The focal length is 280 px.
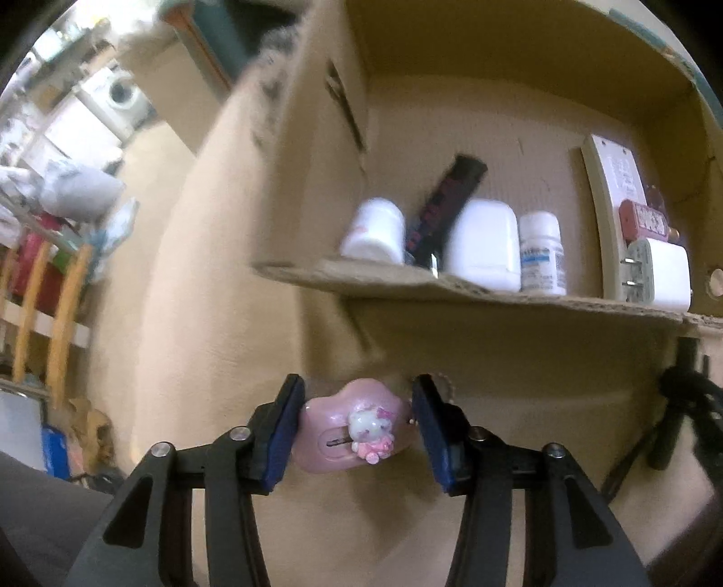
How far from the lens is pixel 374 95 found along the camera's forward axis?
0.533 ft

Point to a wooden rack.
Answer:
(45,307)

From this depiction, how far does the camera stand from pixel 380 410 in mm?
99

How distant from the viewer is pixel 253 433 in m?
0.077

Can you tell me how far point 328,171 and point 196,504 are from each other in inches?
7.77

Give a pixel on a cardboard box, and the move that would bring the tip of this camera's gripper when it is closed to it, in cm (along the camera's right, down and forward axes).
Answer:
(452,285), offset (1.8, -3.9, -7.9)

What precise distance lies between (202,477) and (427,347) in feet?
0.362

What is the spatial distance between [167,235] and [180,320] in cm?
9.5

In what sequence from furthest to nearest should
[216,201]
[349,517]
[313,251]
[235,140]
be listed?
[235,140], [216,201], [349,517], [313,251]

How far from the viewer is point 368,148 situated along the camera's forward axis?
6.32 inches

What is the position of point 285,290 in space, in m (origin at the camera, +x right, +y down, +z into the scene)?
(-0.041, -0.009, 0.151)

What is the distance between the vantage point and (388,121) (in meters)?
0.160

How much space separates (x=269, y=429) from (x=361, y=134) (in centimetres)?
15.9

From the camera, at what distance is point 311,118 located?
0.245ft

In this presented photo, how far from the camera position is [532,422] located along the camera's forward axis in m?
0.111

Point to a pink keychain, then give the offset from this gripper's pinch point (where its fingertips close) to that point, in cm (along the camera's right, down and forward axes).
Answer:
(335, 429), offset (-0.9, 1.2, -3.2)

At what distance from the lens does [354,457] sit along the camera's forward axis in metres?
0.098

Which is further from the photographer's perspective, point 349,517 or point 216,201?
point 216,201

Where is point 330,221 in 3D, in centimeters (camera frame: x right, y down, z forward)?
(-1.1, -3.3, 10.4)

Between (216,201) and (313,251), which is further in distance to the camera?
(216,201)
